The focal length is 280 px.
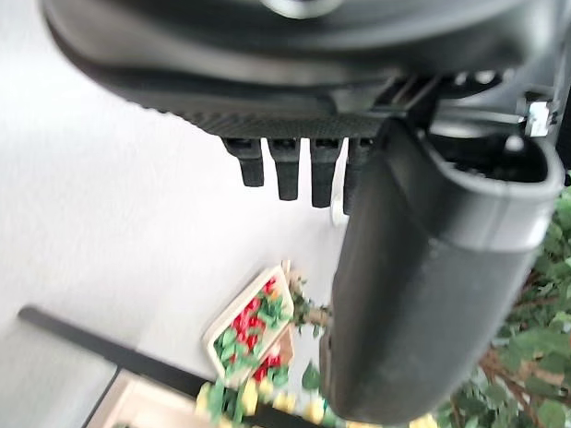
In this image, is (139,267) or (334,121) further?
(139,267)

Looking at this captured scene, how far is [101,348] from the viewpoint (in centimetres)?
45.7

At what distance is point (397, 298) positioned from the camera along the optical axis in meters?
0.06

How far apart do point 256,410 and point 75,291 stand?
550 millimetres

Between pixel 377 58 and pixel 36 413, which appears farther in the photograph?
pixel 36 413

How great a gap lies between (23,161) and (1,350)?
0.36 m

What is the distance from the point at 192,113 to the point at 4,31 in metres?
0.73

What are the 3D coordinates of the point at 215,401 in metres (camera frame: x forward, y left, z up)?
(0.330, 0.083, -0.223)

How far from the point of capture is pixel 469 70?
0.05 m

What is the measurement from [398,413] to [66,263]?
0.75 m

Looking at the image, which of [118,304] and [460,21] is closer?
[460,21]

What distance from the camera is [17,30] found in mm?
542

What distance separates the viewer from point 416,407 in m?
0.07

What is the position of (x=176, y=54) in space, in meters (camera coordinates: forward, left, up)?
(0.048, 0.018, 0.026)

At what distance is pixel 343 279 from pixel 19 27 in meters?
0.78

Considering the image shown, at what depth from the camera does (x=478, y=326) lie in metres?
0.06

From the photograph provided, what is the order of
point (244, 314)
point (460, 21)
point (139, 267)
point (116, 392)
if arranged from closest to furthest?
point (460, 21) → point (116, 392) → point (139, 267) → point (244, 314)

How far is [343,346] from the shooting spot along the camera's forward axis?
0.254 feet

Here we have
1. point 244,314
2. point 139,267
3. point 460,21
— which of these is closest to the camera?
point 460,21

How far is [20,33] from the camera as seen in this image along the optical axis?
21.52 inches

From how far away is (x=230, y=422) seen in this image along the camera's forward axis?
325mm

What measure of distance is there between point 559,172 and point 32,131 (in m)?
0.77

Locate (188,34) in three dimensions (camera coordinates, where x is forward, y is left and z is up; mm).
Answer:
(45, 15, 27)
